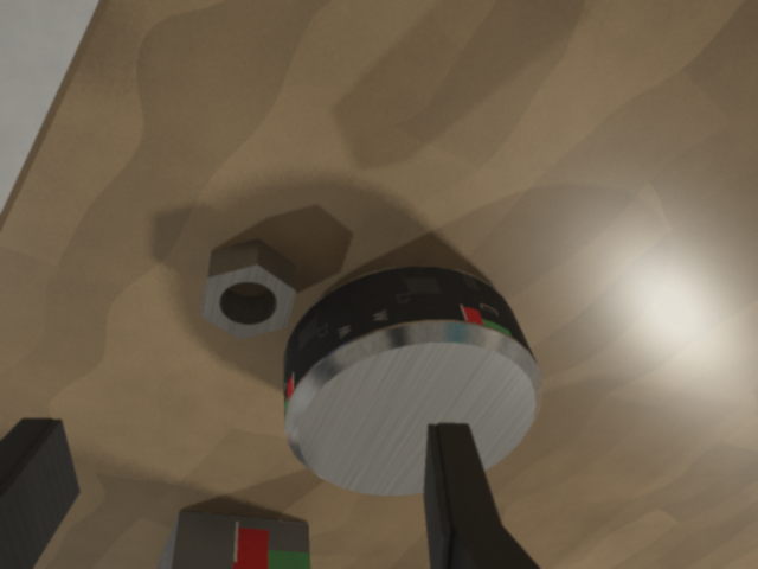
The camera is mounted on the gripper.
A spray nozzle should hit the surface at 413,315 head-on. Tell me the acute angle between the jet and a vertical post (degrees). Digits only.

89

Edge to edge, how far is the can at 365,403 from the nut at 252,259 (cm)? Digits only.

0.6

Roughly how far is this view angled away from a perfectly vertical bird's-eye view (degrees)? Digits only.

40

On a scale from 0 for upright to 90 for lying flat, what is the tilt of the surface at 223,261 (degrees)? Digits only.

0

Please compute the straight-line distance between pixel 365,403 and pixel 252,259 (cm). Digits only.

5.4

